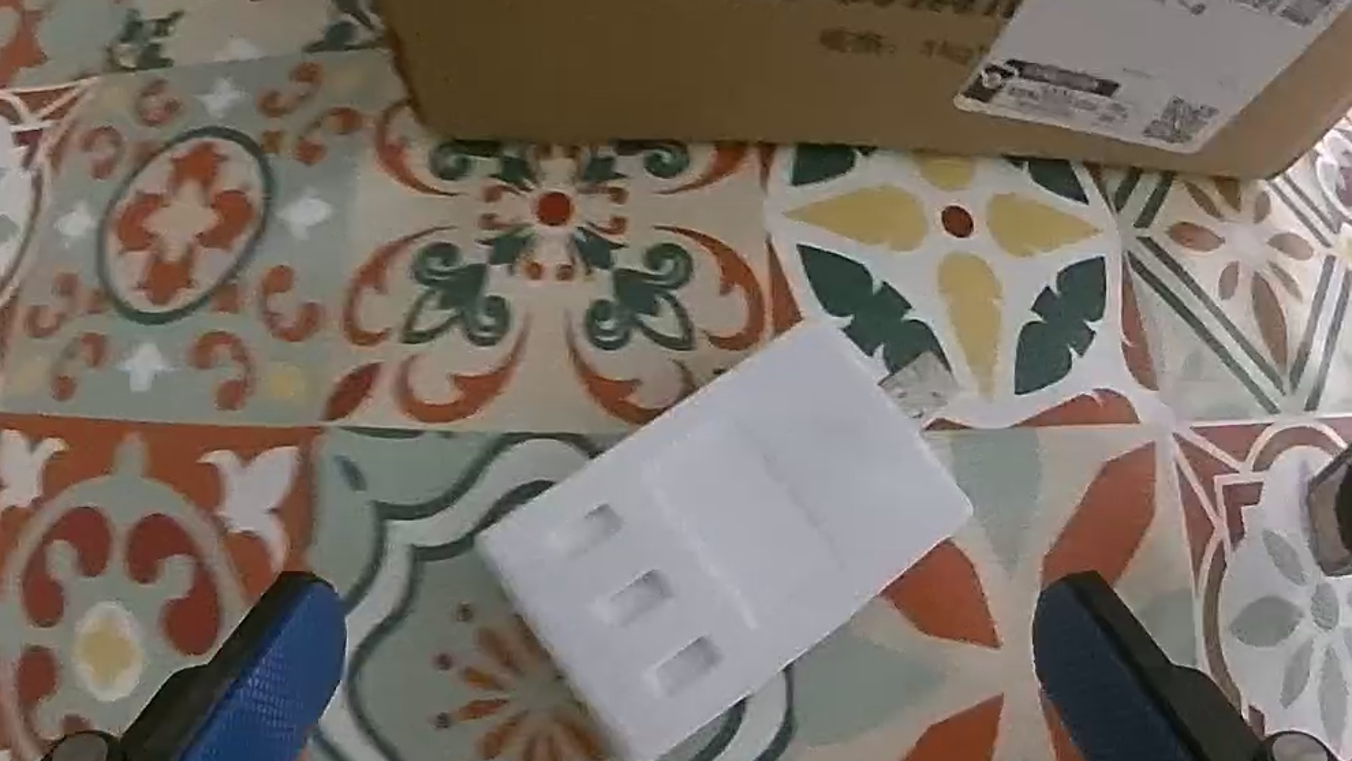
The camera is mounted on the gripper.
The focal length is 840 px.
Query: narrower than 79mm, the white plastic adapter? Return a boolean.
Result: True
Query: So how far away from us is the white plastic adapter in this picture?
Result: 140mm
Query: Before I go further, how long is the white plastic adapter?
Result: 75mm
